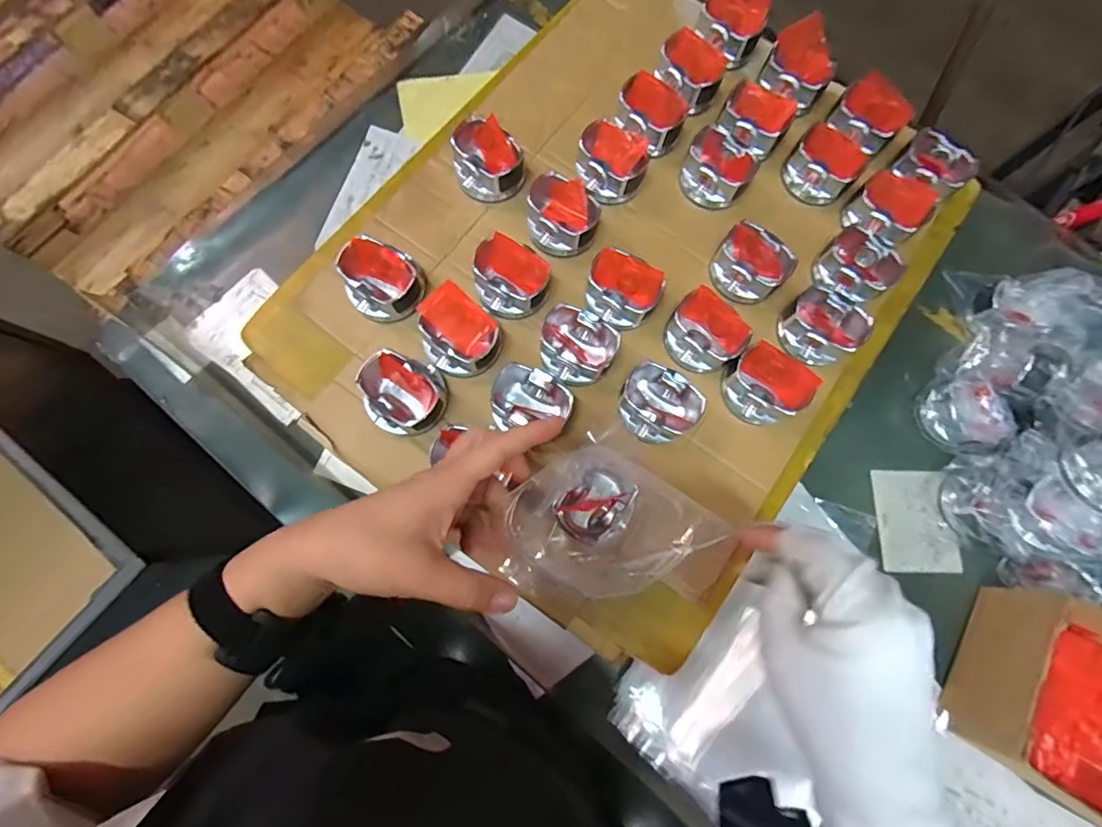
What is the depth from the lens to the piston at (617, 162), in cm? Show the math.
Edges: (606, 119), (606, 205)
True span parallel to the image plane ≈ 8.7 cm
Apparent span = 205 - 119 = 86 px
Focal length ≈ 490 px
Distance = focal length × true span / apparent span = 490 × 8.7 / 86 = 49.6 cm
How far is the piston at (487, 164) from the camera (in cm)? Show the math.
Edges: (491, 114), (490, 203)
True span parallel to the image plane ≈ 9.0 cm
Apparent span = √((491 - 490)² + (203 - 114)²) = 89 px
Distance = focal length × true span / apparent span = 490 × 9.0 / 89 = 49.6 cm
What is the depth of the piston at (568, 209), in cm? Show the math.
Edges: (556, 172), (556, 257)
True span parallel to the image plane ≈ 8.4 cm
Apparent span = 257 - 172 = 85 px
Distance = focal length × true span / apparent span = 490 × 8.4 / 85 = 48.4 cm
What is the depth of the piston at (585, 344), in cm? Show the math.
Edges: (542, 323), (612, 363)
True span parallel to the image plane ≈ 7.4 cm
Apparent span = √((612 - 542)² + (363 - 323)²) = 81 px
Distance = focal length × true span / apparent span = 490 × 7.4 / 81 = 44.8 cm
